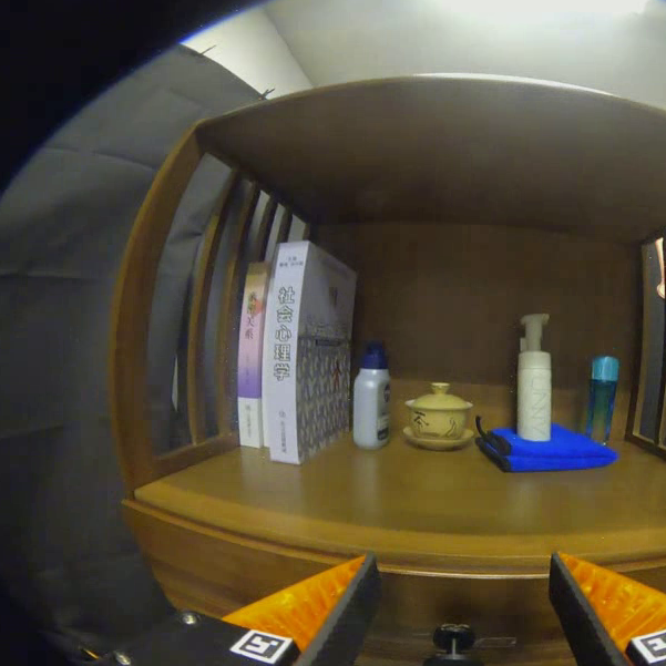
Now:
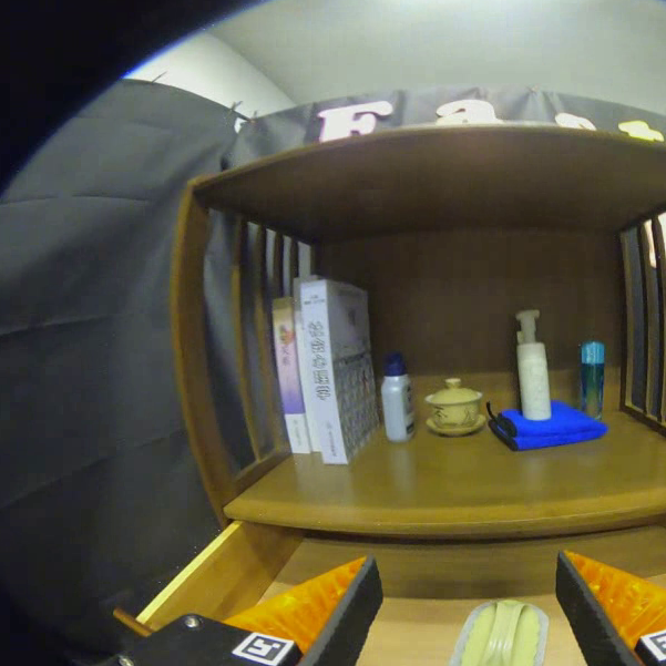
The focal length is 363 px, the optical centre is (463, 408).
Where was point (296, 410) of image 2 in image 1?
[251, 394]
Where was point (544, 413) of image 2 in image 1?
[542, 434]
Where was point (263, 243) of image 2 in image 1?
[253, 201]
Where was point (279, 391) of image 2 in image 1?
[236, 370]
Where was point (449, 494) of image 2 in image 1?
[416, 518]
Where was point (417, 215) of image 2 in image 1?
[426, 196]
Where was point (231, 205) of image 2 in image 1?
[229, 153]
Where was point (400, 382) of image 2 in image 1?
[378, 377]
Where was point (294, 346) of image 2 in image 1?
[261, 317]
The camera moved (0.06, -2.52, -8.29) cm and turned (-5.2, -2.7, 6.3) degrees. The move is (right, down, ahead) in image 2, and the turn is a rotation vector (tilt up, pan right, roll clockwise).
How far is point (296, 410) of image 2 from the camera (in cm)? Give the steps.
Same point in image 1: (251, 394)
Lens distortion: too large to triangulate
Estimated depth ≈ 45.2 cm
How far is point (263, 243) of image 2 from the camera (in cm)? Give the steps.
Same point in image 1: (253, 201)
Lens distortion: too large to triangulate
Estimated depth ≈ 37.6 cm
